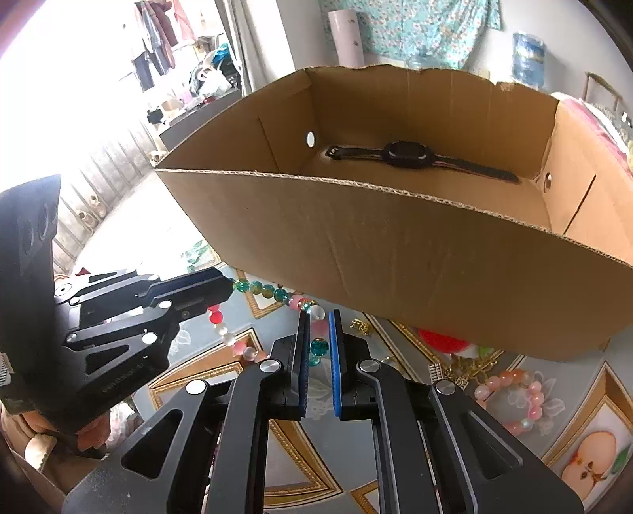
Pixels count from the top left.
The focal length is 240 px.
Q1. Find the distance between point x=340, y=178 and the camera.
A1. 27.3 centimetres

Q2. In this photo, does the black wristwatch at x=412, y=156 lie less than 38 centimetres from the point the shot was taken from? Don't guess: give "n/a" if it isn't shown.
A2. Yes

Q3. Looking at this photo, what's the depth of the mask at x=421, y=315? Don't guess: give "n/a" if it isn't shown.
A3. n/a

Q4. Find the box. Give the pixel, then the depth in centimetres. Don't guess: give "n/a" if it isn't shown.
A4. x=396, y=253, 9.6 centimetres

